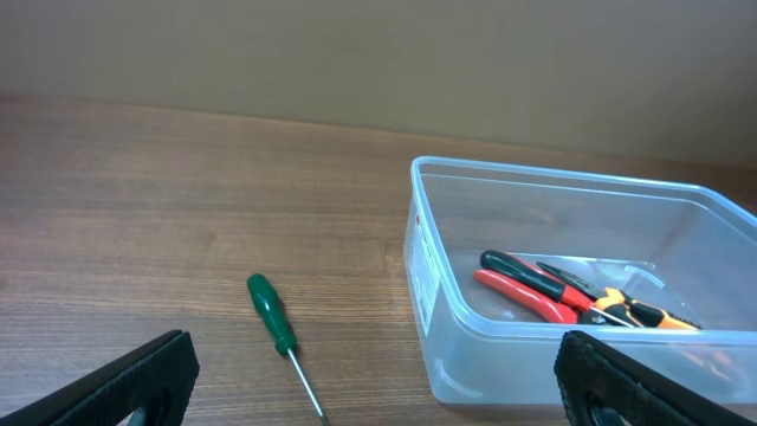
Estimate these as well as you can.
For the fingertips to be even with the container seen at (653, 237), the arm must advance 27.9 centimetres.
The off-center distance of the container from the gripper centerline is 28.8 centimetres to the right.
Laterally, the black-and-red screwdriver seen at (498, 262) lies away from the gripper tips by 10.9 centimetres to the right.
Measured from the camera, the black-and-red screwdriver seen at (498, 262) is 35.2 centimetres away.
The Euclidean distance from the gripper fingertips to the green-handled screwdriver seen at (266, 302) is 21.2 centimetres.
